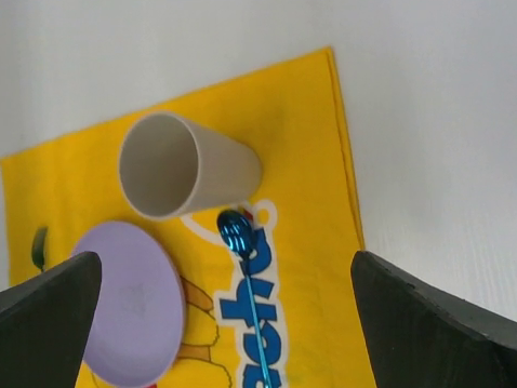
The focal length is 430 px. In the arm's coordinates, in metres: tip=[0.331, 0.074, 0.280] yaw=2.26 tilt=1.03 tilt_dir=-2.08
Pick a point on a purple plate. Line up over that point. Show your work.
Purple plate: at (135, 334)
Spot straight below the gripper: (383, 240)
Error right in the picture: about -0.296 m
Error up in the picture: about -0.122 m
Picture right, in the arm's axes = (cos(yaw), sin(yaw)) = (cos(2.26), sin(2.26)) = (-0.636, 0.772)
Picture up, in the arm's axes = (-sin(yaw), cos(yaw)) = (-0.772, -0.636)
Move = error right * picture right + error up * picture up = -0.296 * (-0.636, 0.772) + (-0.122) * (-0.772, -0.636) = (0.282, -0.151) m
Goal = tip + move = (0.331, 0.074) + (0.282, -0.151) = (0.613, -0.077) m
Length of the move = sqrt(0.282^2 + (-0.151)^2) = 0.320 m
Lined up to begin with (within 0.02 m)? 0.320 >= 0.02, so no
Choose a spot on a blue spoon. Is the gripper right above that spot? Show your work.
Blue spoon: at (237, 231)
Spot straight below the gripper: (383, 240)
Error right in the picture: about -0.139 m
Error up in the picture: about 0.007 m
Picture right, in the arm's axes = (cos(yaw), sin(yaw)) = (cos(2.26), sin(2.26)) = (-0.636, 0.772)
Picture up, in the arm's axes = (-sin(yaw), cos(yaw)) = (-0.772, -0.636)
Move = error right * picture right + error up * picture up = -0.139 * (-0.636, 0.772) + 0.007 * (-0.772, -0.636) = (0.083, -0.112) m
Goal = tip + move = (0.331, 0.074) + (0.083, -0.112) = (0.414, -0.038) m
Length of the move = sqrt(0.083^2 + (-0.112)^2) = 0.139 m
Lined up (within 0.02 m)? 0.139 >= 0.02, so no
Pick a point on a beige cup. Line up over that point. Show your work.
Beige cup: at (182, 168)
Spot straight below the gripper: (383, 240)
Error right in the picture: about -0.174 m
Error up in the picture: about 0.068 m
Picture right, in the arm's axes = (cos(yaw), sin(yaw)) = (cos(2.26), sin(2.26)) = (-0.636, 0.772)
Picture up, in the arm's axes = (-sin(yaw), cos(yaw)) = (-0.772, -0.636)
Move = error right * picture right + error up * picture up = -0.174 * (-0.636, 0.772) + 0.068 * (-0.772, -0.636) = (0.058, -0.178) m
Goal = tip + move = (0.331, 0.074) + (0.058, -0.178) = (0.389, -0.104) m
Length of the move = sqrt(0.058^2 + (-0.178)^2) = 0.187 m
Lined up to begin with (within 0.02 m)? 0.187 >= 0.02, so no
